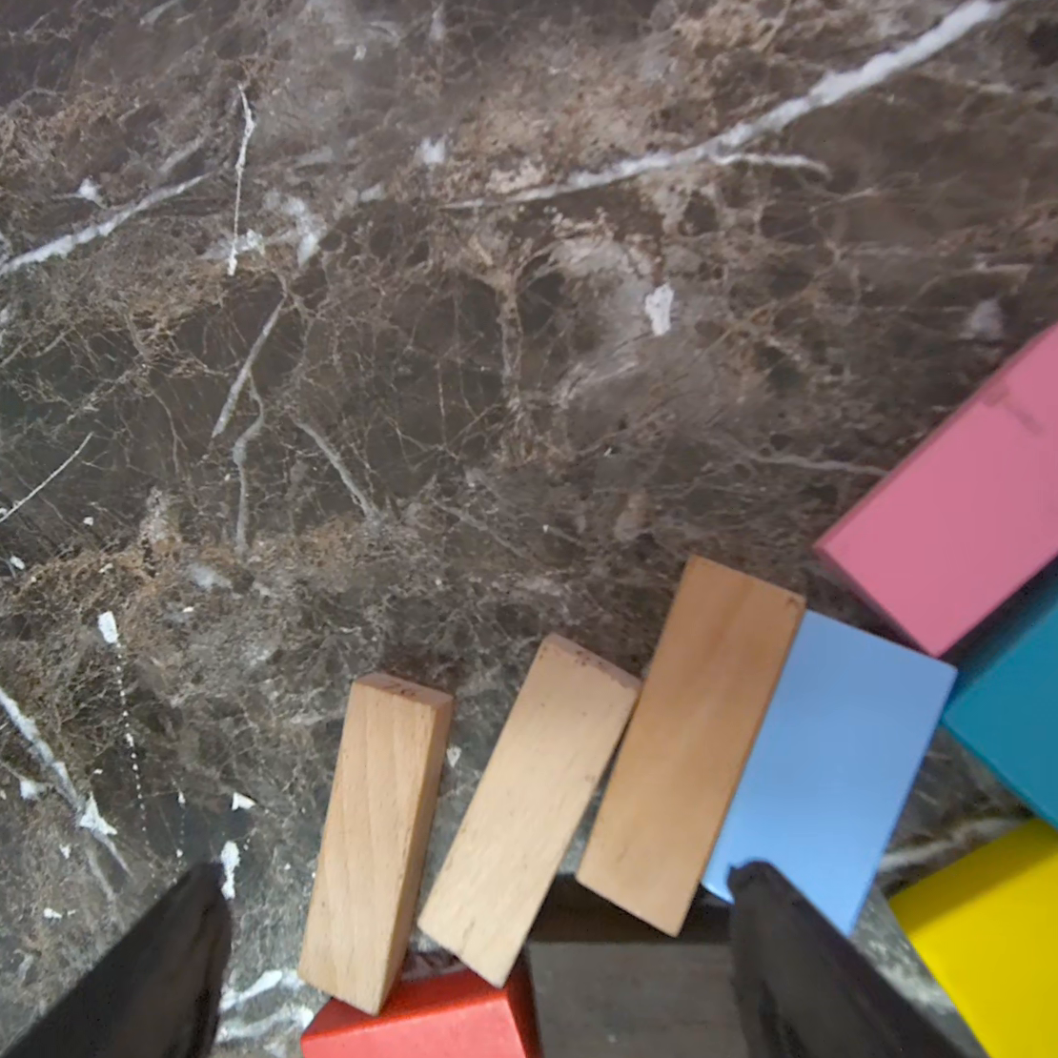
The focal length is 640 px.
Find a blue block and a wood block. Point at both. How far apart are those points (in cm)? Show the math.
Blue block: pixel (860, 695), depth ≈ 13.3 cm
Wood block: pixel (733, 620), depth ≈ 14.0 cm
Gap across the image ≈ 2.7 cm
Depth gap = 14.0 - 13.3 = 0.7 cm
Straight-line distance = √(gap across the image² + depth gap²) = √(2.7² + 0.7²) = 2.8 cm
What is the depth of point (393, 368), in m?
0.180
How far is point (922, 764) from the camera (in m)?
0.142
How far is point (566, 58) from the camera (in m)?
0.167
